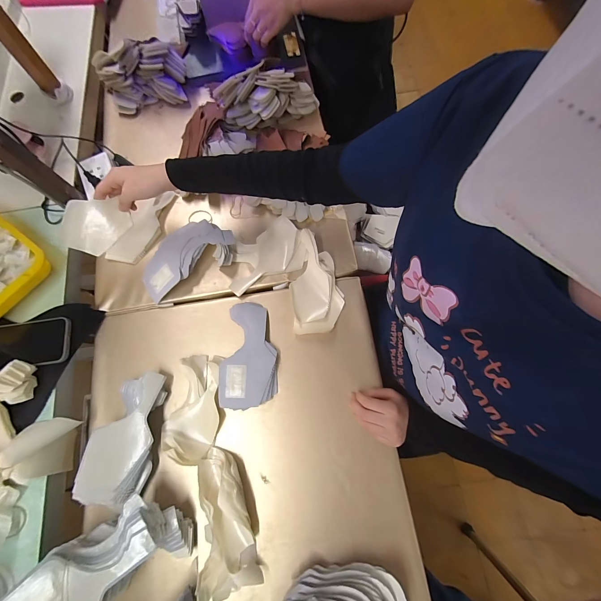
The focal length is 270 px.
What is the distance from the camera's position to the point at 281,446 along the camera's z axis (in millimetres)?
462

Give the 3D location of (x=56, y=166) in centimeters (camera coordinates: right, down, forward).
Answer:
(-55.0, -30.1, 61.8)

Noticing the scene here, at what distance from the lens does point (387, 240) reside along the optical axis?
0.86 m

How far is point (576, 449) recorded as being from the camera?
0.677 feet

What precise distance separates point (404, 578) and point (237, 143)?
0.83 m

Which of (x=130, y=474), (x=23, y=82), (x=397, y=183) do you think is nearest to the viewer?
(x=397, y=183)

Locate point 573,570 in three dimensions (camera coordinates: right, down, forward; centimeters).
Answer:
(90.6, 89.5, 90.8)

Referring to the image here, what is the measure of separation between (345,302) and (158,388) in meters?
0.36

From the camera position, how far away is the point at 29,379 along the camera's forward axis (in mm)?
445

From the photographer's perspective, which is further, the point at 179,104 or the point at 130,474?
the point at 179,104

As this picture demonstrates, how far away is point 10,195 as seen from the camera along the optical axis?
57.4 cm

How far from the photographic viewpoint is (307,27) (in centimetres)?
68.2

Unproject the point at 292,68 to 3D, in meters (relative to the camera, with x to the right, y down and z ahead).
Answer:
(-0.019, -0.575, 0.679)

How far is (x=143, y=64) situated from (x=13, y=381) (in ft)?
2.26

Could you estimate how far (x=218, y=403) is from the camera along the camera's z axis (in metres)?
0.47

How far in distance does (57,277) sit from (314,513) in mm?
632

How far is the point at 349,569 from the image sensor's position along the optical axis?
394 mm

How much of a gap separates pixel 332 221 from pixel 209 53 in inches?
22.31

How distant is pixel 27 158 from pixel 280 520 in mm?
711

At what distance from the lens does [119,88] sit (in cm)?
64.2

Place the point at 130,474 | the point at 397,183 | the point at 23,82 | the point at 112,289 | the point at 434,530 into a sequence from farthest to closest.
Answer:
the point at 434,530, the point at 23,82, the point at 112,289, the point at 130,474, the point at 397,183

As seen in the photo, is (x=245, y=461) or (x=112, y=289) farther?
(x=112, y=289)

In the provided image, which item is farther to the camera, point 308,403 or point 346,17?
point 346,17
